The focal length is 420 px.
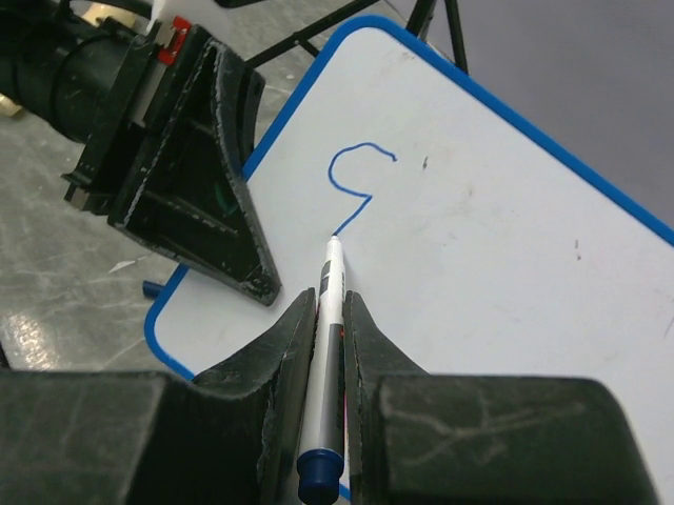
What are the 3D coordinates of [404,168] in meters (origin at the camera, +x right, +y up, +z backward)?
(0.029, 0.039, -0.198)

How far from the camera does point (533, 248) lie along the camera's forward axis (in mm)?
193

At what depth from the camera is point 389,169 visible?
0.199 m

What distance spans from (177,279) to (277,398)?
6.51 inches

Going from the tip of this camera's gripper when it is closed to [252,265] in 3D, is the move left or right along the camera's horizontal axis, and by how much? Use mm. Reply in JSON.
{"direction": "left", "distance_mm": 40}

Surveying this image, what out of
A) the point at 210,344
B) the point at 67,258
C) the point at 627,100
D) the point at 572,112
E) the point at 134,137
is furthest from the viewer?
the point at 572,112

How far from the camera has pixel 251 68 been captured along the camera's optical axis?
207 mm

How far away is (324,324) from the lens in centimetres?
13.1

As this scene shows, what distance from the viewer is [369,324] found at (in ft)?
0.371

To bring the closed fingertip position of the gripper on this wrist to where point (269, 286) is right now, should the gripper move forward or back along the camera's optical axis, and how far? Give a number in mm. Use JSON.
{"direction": "forward", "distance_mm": 55}

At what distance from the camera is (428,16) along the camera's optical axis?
19.08 inches

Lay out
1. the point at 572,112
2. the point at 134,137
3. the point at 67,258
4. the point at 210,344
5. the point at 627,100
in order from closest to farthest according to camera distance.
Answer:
the point at 134,137, the point at 210,344, the point at 67,258, the point at 627,100, the point at 572,112

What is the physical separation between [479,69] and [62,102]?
27.52 inches

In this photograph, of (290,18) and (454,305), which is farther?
(290,18)

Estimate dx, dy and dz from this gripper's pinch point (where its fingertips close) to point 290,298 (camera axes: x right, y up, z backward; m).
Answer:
(-0.023, -0.006, -0.062)

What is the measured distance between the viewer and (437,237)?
0.199 m

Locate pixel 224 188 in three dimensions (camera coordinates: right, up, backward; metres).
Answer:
(-0.057, 0.029, -0.196)

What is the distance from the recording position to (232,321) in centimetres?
21.6

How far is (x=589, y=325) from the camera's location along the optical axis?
192 millimetres

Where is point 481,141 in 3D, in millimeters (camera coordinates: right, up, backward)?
(64, 51, -192)

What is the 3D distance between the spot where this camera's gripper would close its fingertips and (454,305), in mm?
78

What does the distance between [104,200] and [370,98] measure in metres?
0.132

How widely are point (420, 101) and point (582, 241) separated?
99mm

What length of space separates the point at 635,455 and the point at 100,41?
0.797 feet

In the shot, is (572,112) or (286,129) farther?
(572,112)

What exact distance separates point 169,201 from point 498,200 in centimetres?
15.6
